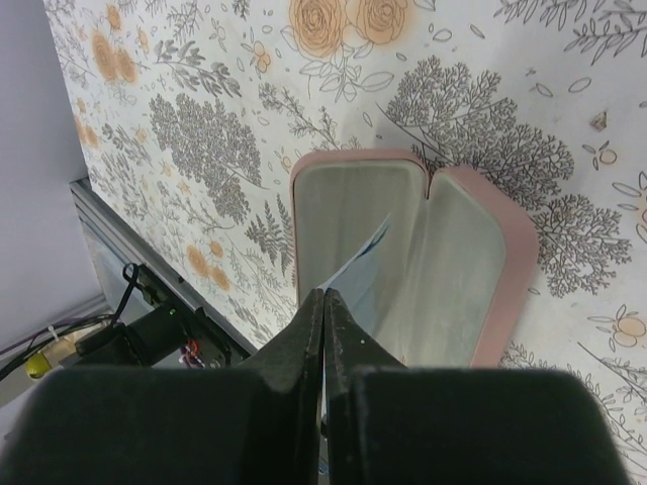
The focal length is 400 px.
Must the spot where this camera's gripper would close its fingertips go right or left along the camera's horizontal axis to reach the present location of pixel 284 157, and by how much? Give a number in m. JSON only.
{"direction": "left", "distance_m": 0.028}

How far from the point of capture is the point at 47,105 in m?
0.548

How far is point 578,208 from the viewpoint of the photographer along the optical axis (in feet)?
0.544

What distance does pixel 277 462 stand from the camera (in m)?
0.048

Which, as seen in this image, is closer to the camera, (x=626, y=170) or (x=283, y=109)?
(x=626, y=170)

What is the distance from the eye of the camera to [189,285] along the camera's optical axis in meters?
0.498

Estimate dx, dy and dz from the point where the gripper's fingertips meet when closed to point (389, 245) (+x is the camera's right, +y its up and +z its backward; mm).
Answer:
(37, 20, -74)

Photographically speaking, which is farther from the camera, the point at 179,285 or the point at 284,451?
the point at 179,285

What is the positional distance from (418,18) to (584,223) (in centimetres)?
11.5

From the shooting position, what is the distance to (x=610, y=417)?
198 mm

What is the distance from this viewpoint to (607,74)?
0.141m

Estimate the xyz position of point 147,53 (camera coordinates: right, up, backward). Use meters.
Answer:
(-0.151, 0.163, -0.329)

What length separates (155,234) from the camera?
19.28 inches

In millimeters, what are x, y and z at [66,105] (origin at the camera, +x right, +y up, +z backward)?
(-378, 204, -566)

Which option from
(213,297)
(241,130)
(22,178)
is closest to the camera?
(241,130)

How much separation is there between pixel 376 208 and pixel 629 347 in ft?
0.436

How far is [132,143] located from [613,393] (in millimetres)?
455

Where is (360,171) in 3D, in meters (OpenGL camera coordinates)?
(0.016, 0.038, -0.197)

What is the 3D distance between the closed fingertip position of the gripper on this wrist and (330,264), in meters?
0.080

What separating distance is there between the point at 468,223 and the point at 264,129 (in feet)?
0.536

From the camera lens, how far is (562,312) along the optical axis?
0.190 meters

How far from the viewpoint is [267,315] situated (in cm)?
38.8

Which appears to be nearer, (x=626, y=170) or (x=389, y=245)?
(x=626, y=170)

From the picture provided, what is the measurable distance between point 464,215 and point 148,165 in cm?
35.9

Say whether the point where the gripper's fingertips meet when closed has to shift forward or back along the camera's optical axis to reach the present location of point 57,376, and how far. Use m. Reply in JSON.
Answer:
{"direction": "back", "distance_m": 0.116}

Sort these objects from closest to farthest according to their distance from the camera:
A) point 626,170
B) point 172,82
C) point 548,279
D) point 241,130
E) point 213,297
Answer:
point 626,170 → point 548,279 → point 241,130 → point 172,82 → point 213,297

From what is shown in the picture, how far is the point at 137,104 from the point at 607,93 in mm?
376
